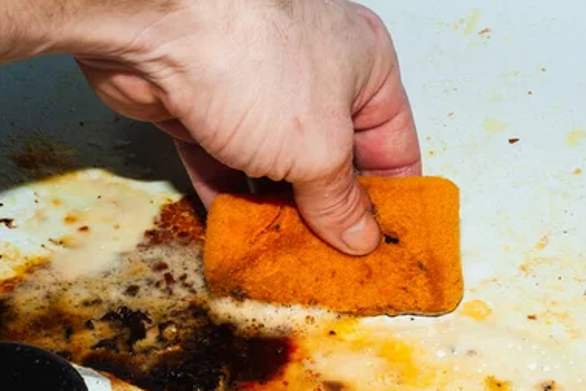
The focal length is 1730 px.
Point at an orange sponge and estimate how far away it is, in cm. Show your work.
Position in the image: (334, 275)
Endpoints: (204, 254), (458, 251)
Size in the image = √((458 - 204)² + (254 - 251)²) = 254 px
True size ≈ 9.2 cm
Depth = focal length × true size / size in the image = 1730 × 9.2 / 254 = 62.7 cm
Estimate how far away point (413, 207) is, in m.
0.64
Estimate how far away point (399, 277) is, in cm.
62.7
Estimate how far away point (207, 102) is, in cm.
56.9
